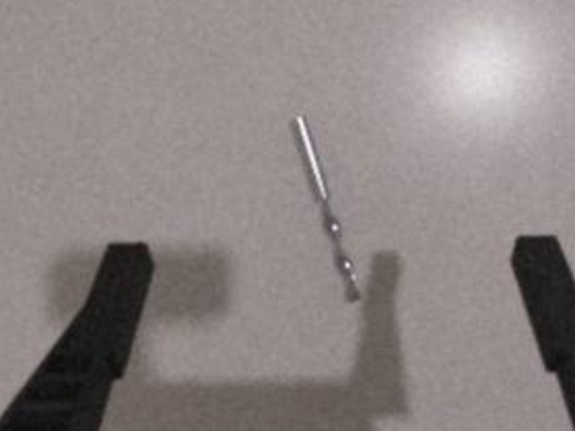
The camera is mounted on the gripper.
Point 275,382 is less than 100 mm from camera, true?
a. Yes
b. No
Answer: b
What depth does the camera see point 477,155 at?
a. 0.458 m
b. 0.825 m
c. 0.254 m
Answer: c
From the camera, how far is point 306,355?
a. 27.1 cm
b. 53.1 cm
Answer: a
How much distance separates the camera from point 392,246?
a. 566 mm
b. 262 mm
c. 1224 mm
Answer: b
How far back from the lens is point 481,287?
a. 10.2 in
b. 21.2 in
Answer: a
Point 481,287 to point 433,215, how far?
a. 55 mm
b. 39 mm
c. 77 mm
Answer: b
